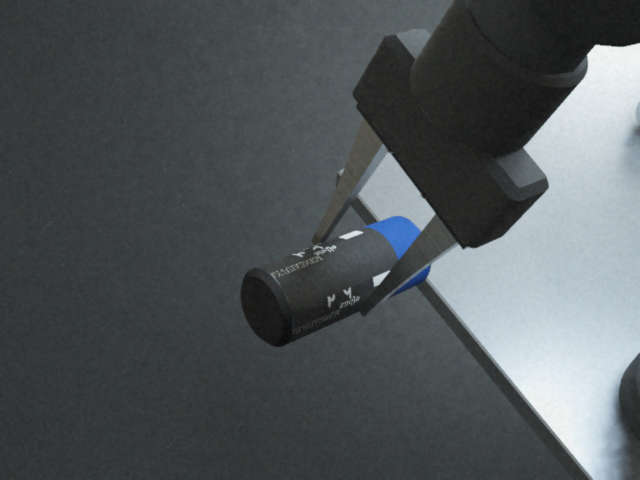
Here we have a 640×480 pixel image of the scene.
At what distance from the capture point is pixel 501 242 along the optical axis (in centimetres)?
78.2

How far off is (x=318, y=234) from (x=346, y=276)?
0.044m

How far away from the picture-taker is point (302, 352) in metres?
1.507

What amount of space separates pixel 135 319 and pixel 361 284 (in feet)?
3.497

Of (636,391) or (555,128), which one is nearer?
(636,391)

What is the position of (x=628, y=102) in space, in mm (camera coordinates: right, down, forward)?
(328, -146, 880)

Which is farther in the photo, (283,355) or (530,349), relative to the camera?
(283,355)

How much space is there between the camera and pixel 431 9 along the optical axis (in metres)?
1.993

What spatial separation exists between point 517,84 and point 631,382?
389 millimetres

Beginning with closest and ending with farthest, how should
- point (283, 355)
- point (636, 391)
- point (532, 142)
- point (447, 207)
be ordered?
point (447, 207), point (636, 391), point (532, 142), point (283, 355)

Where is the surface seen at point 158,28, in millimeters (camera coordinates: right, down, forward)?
(-378, -495, 1938)

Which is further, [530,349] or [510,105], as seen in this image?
[530,349]

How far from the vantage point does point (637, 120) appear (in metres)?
0.847

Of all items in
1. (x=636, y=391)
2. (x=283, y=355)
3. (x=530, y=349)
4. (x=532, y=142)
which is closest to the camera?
(x=636, y=391)

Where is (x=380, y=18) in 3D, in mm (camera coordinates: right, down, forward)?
(144, -527, 1972)

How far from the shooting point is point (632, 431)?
681mm

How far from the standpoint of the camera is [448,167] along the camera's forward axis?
43.7 centimetres

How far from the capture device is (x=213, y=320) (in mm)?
1538

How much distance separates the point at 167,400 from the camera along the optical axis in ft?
4.766

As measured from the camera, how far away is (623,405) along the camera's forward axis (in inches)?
27.06

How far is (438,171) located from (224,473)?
3.478ft

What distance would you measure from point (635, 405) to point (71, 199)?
4.197 feet

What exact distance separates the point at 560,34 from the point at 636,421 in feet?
1.372
